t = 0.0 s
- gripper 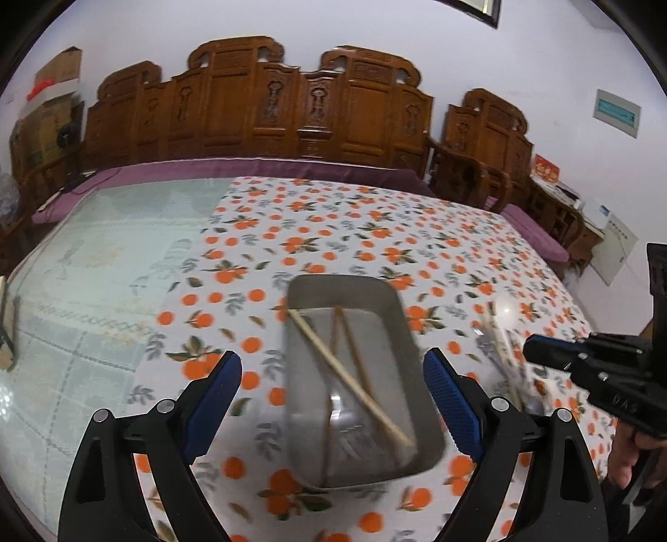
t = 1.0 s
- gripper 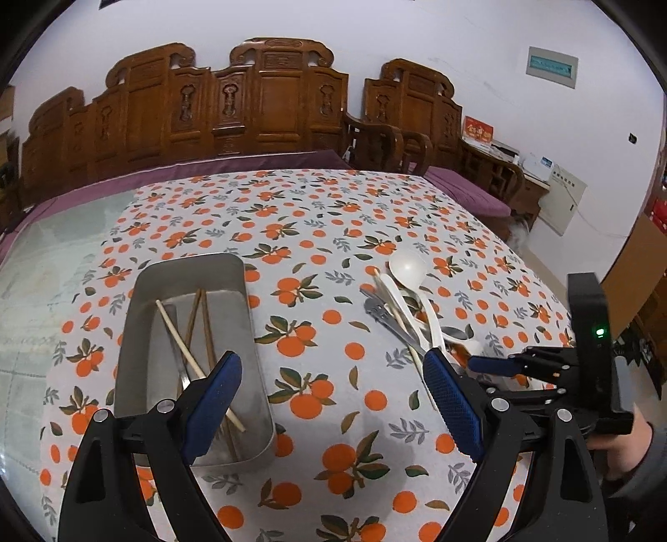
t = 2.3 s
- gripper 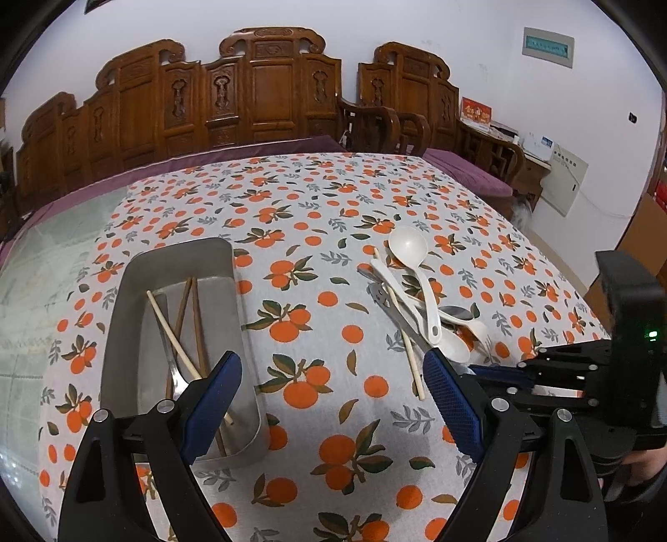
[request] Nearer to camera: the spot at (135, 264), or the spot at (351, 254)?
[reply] The spot at (135, 264)
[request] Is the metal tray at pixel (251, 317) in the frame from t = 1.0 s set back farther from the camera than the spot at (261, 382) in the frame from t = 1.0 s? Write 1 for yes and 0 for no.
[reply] 1
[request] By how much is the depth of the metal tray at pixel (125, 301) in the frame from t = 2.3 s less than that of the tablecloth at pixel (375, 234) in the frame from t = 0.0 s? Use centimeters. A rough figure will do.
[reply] 28 cm
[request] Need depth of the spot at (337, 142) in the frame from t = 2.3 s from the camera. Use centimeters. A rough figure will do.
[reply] 114 cm
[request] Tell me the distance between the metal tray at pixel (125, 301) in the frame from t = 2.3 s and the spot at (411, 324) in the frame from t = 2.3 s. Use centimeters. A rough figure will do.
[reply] 29 cm
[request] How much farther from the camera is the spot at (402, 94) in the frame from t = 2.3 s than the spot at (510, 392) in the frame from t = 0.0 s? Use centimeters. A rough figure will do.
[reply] 88 cm
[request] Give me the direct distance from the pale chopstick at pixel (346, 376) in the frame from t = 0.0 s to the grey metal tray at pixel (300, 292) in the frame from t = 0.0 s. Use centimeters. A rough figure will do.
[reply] 11 cm
